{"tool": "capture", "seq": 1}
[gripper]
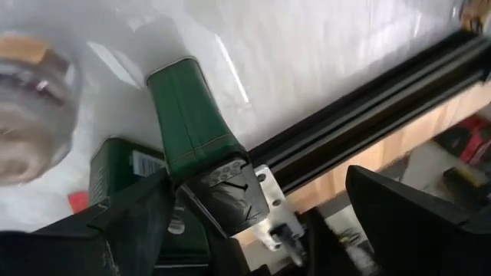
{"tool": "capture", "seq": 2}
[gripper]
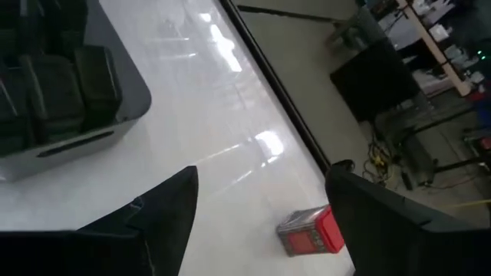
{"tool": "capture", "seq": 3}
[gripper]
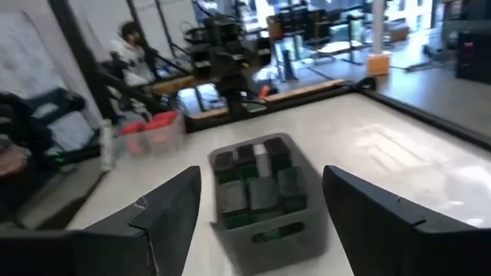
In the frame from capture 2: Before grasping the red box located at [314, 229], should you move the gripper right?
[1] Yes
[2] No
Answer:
1
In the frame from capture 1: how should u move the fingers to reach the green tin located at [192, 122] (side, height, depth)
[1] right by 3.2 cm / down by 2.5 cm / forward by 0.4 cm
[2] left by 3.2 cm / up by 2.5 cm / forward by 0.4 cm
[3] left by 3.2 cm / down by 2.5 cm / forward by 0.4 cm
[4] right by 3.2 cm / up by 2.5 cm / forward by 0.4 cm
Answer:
2
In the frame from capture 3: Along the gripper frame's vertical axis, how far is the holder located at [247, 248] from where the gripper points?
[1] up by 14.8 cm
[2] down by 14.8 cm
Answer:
2
